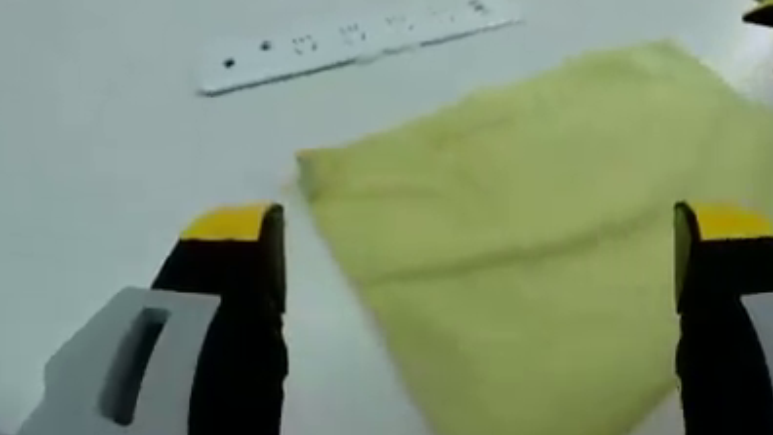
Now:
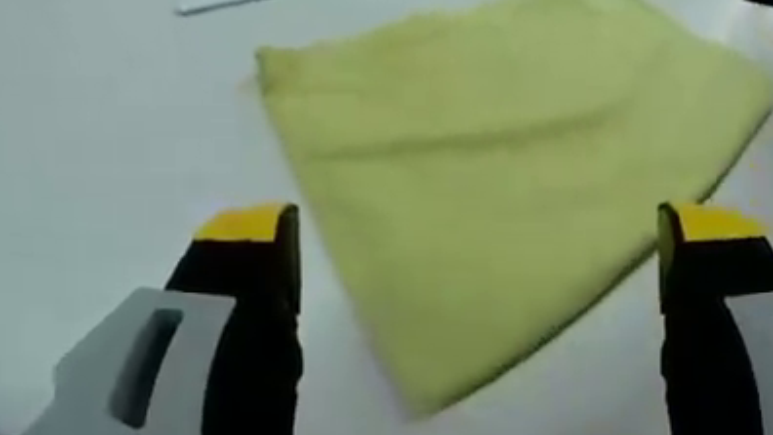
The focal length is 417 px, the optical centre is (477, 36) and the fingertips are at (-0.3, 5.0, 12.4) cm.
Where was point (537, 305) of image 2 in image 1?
[614, 414]
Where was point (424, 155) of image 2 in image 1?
[490, 268]
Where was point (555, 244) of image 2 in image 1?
[625, 349]
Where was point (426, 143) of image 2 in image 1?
[491, 255]
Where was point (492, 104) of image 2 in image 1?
[554, 203]
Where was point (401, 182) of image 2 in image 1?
[469, 301]
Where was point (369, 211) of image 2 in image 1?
[439, 334]
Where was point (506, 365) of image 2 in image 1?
out of view
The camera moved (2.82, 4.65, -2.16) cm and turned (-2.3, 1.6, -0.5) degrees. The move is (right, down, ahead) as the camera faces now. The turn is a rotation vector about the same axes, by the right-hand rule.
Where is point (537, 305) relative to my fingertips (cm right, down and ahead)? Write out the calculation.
In image 1: (614, 414)
Lens distortion: too large to triangulate
Estimated depth ≈ 15.3 cm
Right of the camera ≈ 2.7 cm
Down from the camera ≈ 11.8 cm
From the fingertips = (right, down, depth) − fingertips = (2.7, 11.8, 15.3) − (-0.3, 5.0, 12.4) = (3.0, 6.8, 2.9) cm
Would closing now pinch that exact spot? no
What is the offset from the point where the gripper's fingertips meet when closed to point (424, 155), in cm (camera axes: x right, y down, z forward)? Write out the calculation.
In image 1: (490, 268)
Lens distortion: too large to triangulate
Estimated depth ≈ 21.2 cm
Right of the camera ≈ -2.8 cm
Down from the camera ≈ 6.3 cm
From the fingertips = (right, down, depth) − fingertips = (-2.8, 6.3, 21.2) − (-0.3, 5.0, 12.4) = (-2.5, 1.3, 8.8) cm
Would closing now pinch that exact spot? no
